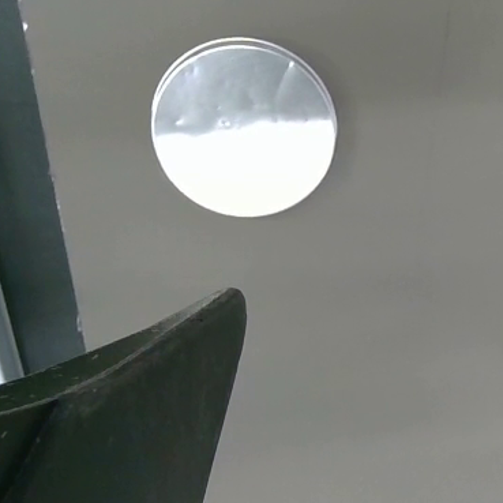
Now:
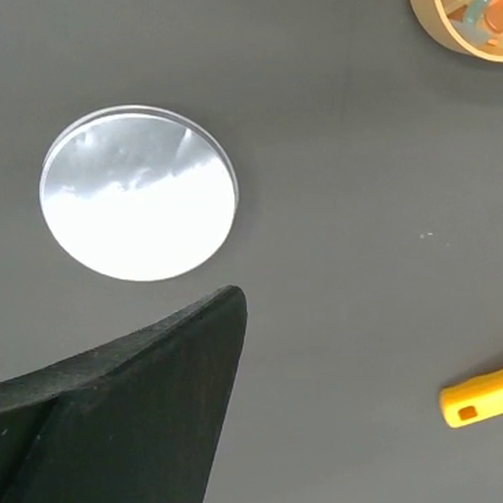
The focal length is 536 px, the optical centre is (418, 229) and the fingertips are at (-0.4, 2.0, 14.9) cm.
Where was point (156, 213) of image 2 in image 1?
[258, 149]
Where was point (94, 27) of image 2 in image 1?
out of view
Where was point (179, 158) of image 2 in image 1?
[281, 93]
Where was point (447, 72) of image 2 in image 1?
out of view
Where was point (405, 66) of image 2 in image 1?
out of view
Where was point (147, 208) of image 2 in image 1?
[250, 144]
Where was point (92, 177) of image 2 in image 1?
[199, 111]
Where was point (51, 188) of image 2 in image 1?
[161, 121]
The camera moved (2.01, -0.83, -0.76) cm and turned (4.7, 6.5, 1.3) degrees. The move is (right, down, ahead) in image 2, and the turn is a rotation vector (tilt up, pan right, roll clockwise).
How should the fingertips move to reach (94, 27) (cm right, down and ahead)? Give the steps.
In image 1: out of view, so can't triangulate
Depth by eye ≈ 22.7 cm
Right of the camera ≈ -13.9 cm
Down from the camera ≈ -8.7 cm
From the fingertips = (right, down, depth) - fingertips = (-13.9, -8.7, 22.7) - (-0.4, 2.0, 14.9) = (-13.5, -10.7, 7.8) cm
If I closed now, would that point be between the fingertips? no
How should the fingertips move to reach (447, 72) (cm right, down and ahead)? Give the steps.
In image 1: out of view, so can't triangulate
Depth by eye ≈ 29.0 cm
Right of the camera = (x - centre x) · depth / focal length = (447 - 418) · 29.0 / 536 = 1.6 cm
Down from the camera = (y - centre y) · depth / focal length = (72 - 229) · 29.0 / 536 = -8.5 cm
From the fingertips = (right, down, depth) - fingertips = (1.6, -8.5, 29.0) - (-0.4, 2.0, 14.9) = (2.0, -10.5, 14.1) cm
If I closed now, would that point be between the fingertips? no
